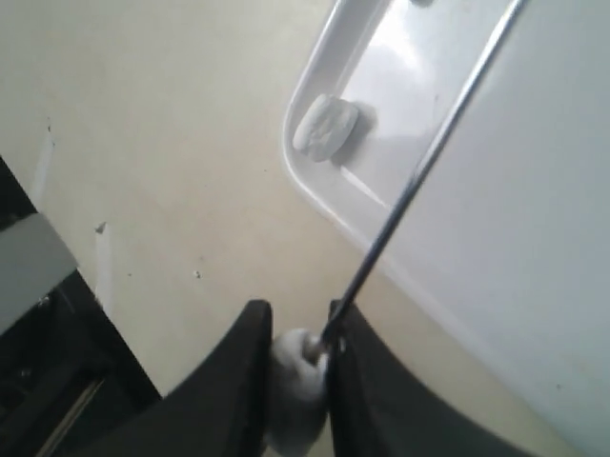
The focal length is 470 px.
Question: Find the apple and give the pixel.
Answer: No apple in this image

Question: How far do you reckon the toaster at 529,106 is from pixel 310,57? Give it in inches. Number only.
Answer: Not visible

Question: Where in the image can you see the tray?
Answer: 533,189

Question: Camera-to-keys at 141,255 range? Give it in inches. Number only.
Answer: Not in this picture

